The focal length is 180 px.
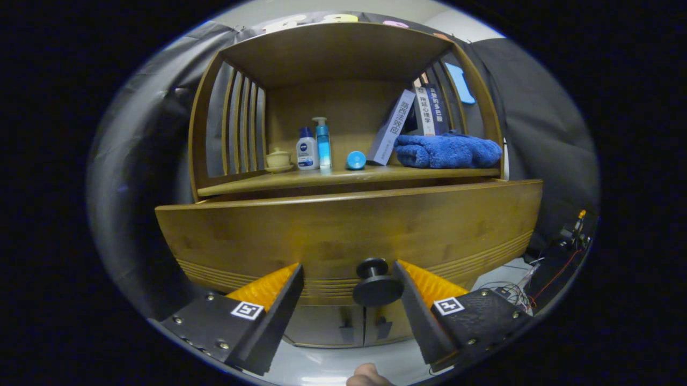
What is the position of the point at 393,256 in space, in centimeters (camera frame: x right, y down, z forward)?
(4.1, 5.9, 14.8)

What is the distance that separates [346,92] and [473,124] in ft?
2.04

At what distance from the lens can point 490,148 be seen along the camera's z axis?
20.9 cm

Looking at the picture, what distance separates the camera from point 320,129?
1.494ft

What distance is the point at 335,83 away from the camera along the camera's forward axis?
48.5 centimetres

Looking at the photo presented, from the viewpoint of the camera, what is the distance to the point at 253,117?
0.41 m

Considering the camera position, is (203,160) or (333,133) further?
(333,133)

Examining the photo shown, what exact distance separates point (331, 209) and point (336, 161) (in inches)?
17.79

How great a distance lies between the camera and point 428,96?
352 mm

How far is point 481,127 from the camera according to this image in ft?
2.01

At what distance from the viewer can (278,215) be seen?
13.4 centimetres

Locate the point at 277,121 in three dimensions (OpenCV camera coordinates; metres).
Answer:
(-0.240, -0.308, 0.508)

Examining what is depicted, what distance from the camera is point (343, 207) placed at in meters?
0.13

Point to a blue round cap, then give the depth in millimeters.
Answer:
[355,160], 277 millimeters

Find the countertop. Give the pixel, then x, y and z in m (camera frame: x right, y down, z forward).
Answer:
(343, 177), at (-0.006, -0.033, 0.221)

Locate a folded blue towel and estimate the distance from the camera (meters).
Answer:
[447,150], 0.219 meters

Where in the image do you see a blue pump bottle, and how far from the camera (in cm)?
(322,143), 47.5 cm

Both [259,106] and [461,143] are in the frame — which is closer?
[461,143]

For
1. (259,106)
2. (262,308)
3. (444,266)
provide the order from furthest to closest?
1. (259,106)
2. (444,266)
3. (262,308)

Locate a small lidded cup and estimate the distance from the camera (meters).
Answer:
(278, 160), 0.449 meters

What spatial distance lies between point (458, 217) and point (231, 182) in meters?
0.41

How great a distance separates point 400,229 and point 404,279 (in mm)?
49
